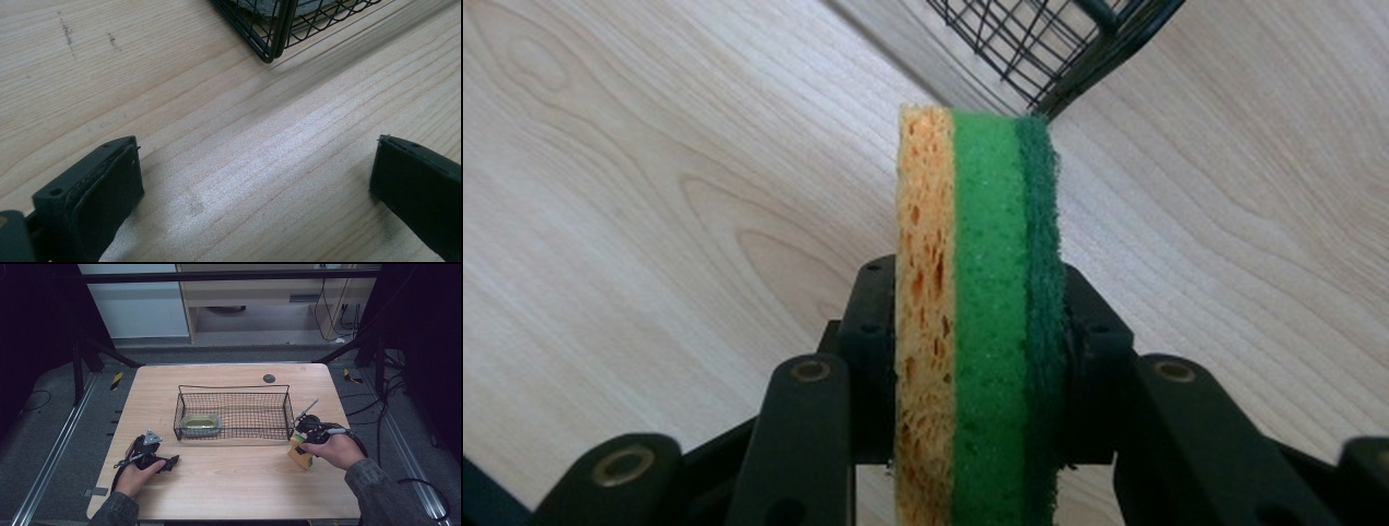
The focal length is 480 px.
How far is the sponge at column 978, row 318 from where the picture was taken (cm)? Answer in a sentence.
The sponge at column 978, row 318 sits about 7.2cm away.
Please give distance of the spot at column 1060, row 108 from the sponge at column 978, row 318. Use cm. Tell me briefly.
approx 11.7cm
Which is closer to where the photo was taken from, the spot at column 1060, row 108 or the spot at column 1012, row 245? Answer in a sentence.
It's the spot at column 1012, row 245.
what's the real distance the spot at column 1012, row 245 to the spot at column 1091, row 479
Use cm. Tell me briefly.
13.9cm
How much distance separates the camera from the spot at column 695, row 192 (cm)? Tell me briefly.
17.2cm.
In this picture, how far from the camera is the spot at column 1125, row 214 (cm)? Tell me briefly.
About 17.0cm.
